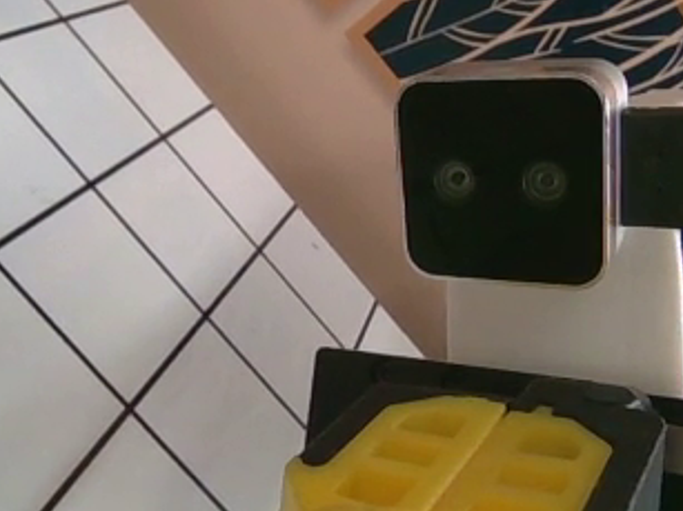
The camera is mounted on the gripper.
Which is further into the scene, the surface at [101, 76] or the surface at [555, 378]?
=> The surface at [101, 76]
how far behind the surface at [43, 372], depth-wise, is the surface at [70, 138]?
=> 11.0 cm
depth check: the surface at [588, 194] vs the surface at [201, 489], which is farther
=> The surface at [201, 489]
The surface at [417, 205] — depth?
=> 17.8 cm
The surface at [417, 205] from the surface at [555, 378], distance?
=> 4.3 cm
